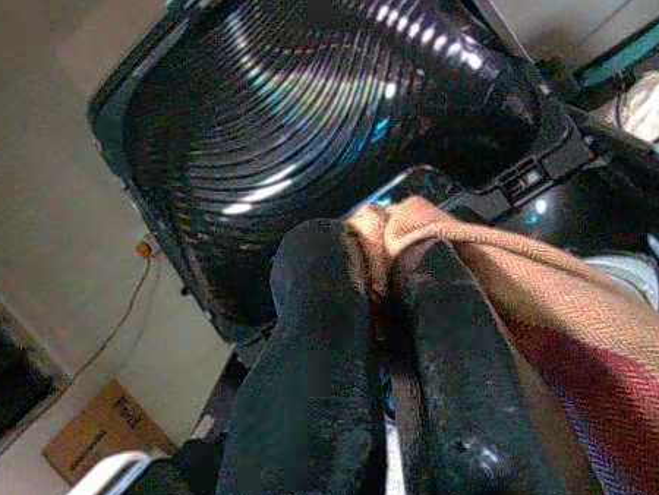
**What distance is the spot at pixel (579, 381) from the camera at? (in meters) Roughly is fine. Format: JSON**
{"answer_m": 0.09}

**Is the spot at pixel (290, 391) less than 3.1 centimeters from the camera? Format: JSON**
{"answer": false}

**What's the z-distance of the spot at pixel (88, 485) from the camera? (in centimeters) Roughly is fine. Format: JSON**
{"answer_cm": 17}

